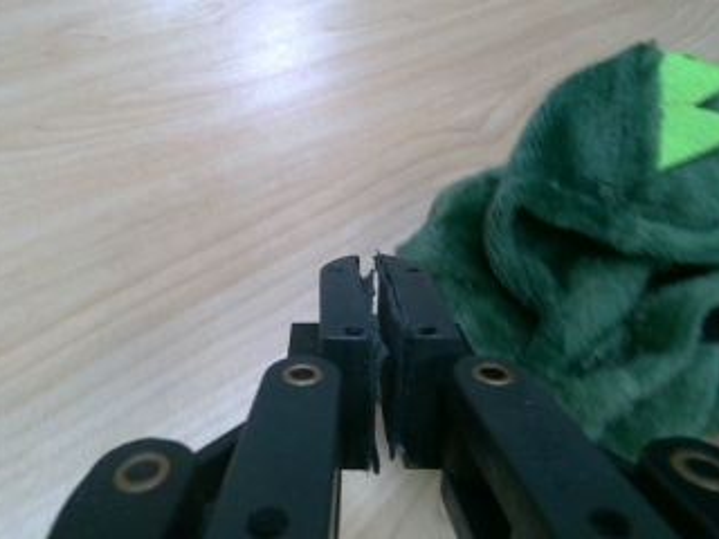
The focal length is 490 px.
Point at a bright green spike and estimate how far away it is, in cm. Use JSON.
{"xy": [697, 129], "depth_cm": 13.6}
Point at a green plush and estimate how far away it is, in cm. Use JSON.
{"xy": [605, 252], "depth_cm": 13.9}
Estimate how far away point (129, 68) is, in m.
0.26
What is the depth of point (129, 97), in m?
0.24
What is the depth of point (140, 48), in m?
0.27
